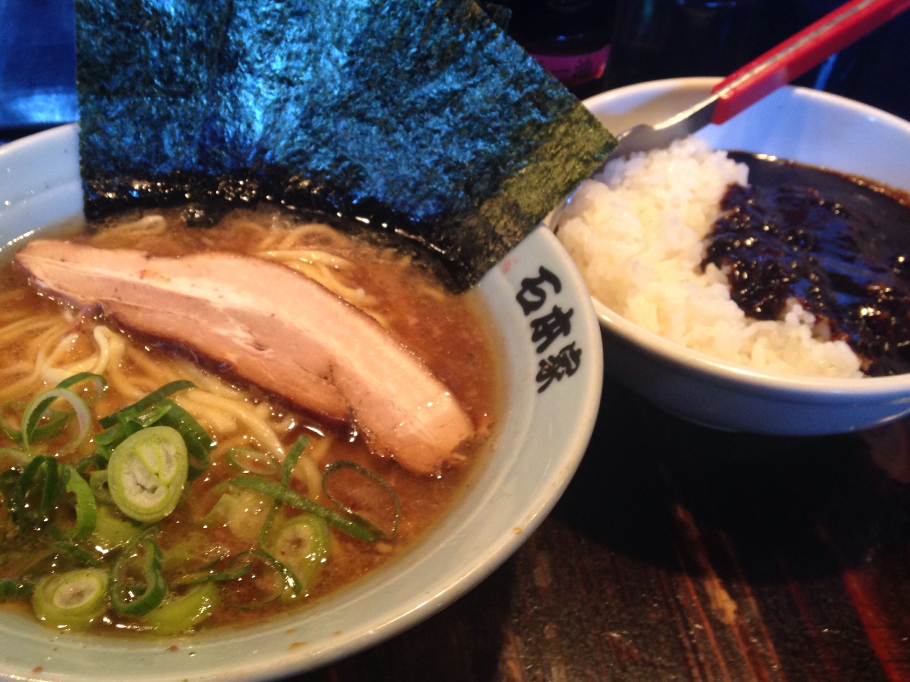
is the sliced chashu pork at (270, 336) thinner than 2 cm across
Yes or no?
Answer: No
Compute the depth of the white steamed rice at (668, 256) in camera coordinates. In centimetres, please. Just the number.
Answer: 28.8
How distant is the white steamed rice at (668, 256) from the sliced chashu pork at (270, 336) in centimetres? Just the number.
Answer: 12.7
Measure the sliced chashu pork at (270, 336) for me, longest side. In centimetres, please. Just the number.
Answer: 13.0
